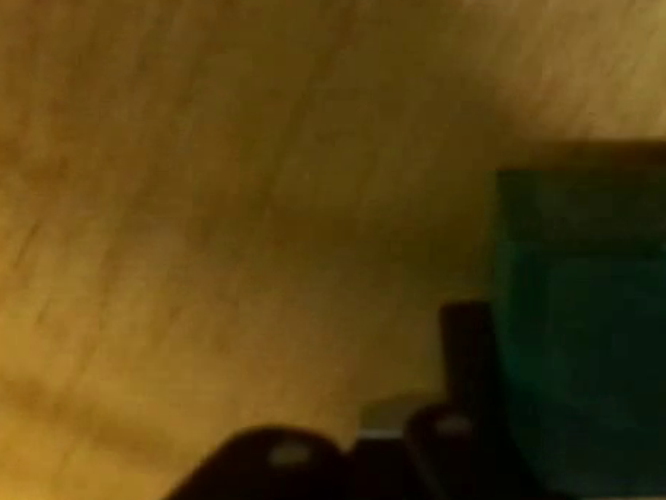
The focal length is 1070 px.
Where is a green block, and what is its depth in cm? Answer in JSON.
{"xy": [649, 280], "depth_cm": 13.2}
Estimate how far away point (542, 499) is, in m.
0.104
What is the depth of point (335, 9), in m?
0.138
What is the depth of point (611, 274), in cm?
13.2
